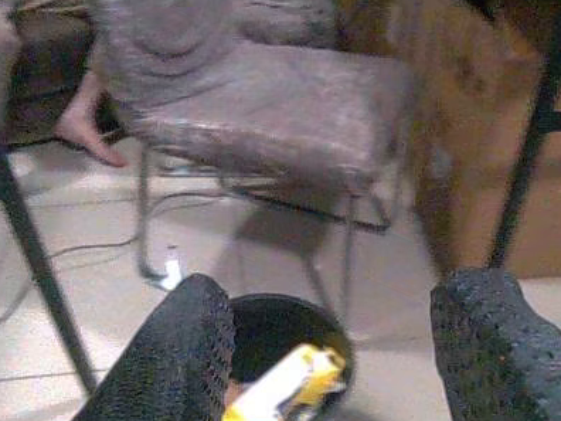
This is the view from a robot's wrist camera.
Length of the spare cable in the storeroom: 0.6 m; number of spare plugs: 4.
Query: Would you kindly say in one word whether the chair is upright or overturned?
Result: Upright
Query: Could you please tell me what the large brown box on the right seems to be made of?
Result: It seems to be made of cardboard.
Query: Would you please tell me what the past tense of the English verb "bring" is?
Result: The past tense of "bring" is "brought".
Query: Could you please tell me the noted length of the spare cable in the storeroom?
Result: 0.6 m
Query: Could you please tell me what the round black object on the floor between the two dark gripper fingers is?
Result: It is a bin.
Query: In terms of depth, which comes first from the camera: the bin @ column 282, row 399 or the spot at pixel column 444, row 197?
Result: bin @ column 282, row 399
